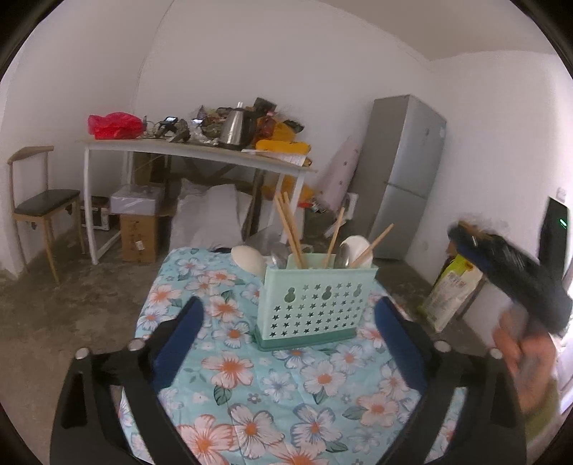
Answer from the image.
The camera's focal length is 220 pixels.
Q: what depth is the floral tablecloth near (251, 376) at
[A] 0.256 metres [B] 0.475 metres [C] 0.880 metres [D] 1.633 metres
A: [A] 0.256 metres
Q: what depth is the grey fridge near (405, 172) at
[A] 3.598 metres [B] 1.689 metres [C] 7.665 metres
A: [B] 1.689 metres
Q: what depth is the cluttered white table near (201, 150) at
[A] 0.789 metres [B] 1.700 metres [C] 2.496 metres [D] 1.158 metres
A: [A] 0.789 metres
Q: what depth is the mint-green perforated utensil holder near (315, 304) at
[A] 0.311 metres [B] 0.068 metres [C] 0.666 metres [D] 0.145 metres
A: [A] 0.311 metres
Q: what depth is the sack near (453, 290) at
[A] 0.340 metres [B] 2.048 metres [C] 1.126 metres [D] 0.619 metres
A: [C] 1.126 metres
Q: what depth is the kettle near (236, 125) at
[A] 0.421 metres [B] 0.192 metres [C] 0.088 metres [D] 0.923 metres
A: [D] 0.923 metres
